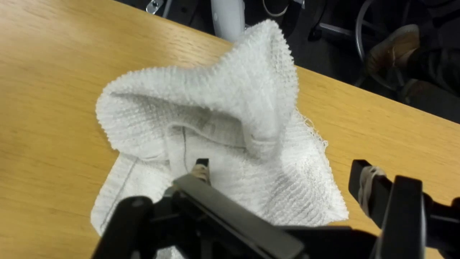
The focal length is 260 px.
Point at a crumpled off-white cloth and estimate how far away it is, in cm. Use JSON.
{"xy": [233, 166], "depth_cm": 20.6}
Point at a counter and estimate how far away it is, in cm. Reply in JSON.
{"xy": [54, 108], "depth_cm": 21.2}
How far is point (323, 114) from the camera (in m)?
0.268
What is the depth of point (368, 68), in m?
1.118
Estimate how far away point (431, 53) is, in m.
0.828
